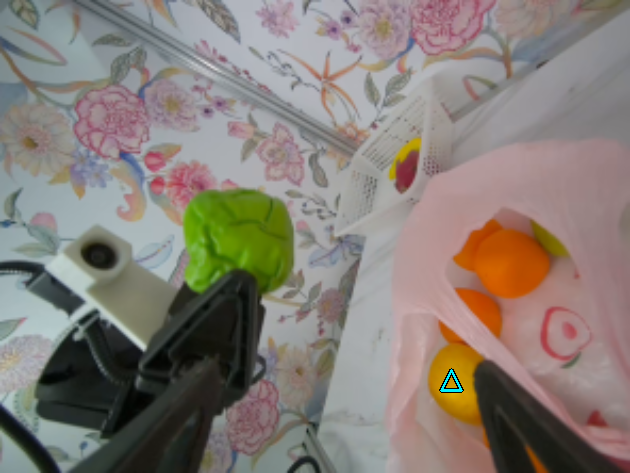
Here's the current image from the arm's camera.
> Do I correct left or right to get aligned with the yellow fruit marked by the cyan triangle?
right
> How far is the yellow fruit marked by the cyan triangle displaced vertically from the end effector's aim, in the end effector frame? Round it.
19 centimeters down
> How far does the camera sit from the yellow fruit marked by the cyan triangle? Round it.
30 centimeters
